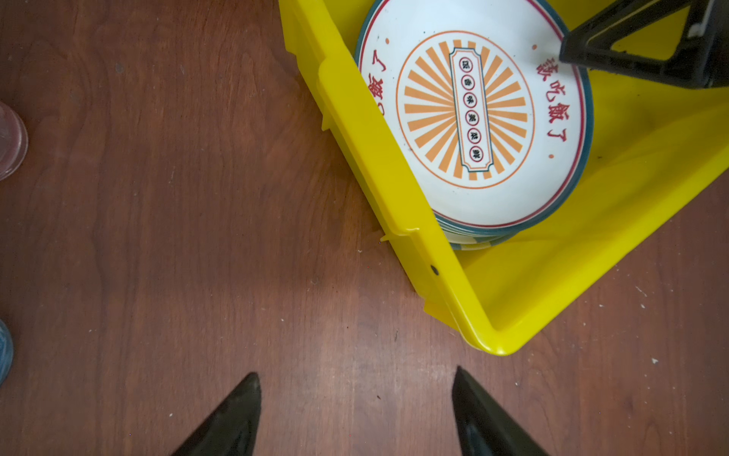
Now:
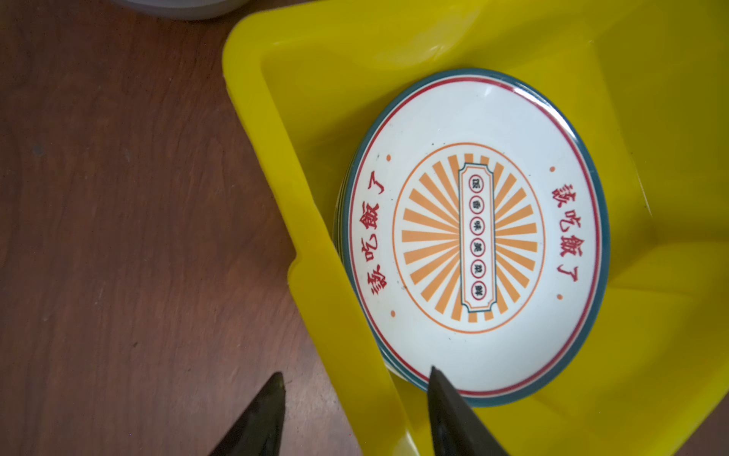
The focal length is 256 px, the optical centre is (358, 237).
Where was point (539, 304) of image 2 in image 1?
[533, 164]
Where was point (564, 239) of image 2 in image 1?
[551, 108]
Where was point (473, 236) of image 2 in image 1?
[467, 108]
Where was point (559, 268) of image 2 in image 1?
[549, 133]
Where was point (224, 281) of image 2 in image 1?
[263, 165]
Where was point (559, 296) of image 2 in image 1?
[551, 156]
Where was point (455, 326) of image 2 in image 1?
[458, 183]
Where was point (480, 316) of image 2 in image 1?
[479, 175]
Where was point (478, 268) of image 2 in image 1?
[474, 135]
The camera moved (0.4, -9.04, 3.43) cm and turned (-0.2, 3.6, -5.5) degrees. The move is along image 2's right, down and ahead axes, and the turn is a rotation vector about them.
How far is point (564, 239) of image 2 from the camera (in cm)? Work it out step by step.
Match in image 1: (551, 108)
Lens distortion: small, but non-square pixels can throw off triangulation
Depth by eye ≈ 19.5 cm
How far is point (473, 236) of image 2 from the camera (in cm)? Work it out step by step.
Match in image 1: (467, 108)
Lens distortion: small, but non-square pixels can throw off triangulation
Depth by eye ≈ 18.1 cm
